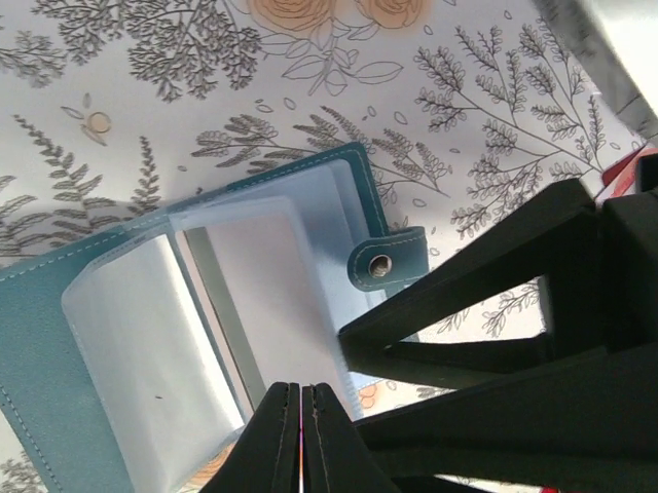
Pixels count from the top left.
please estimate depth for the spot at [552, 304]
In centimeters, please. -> ~12.0 cm
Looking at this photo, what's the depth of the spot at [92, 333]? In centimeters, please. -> ~15.3 cm
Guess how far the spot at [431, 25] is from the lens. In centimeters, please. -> ~18.5 cm
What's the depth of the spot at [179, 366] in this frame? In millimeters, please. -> ~171 mm
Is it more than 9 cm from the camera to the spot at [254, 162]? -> yes
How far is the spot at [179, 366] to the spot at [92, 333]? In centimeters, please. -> ~3.5 cm
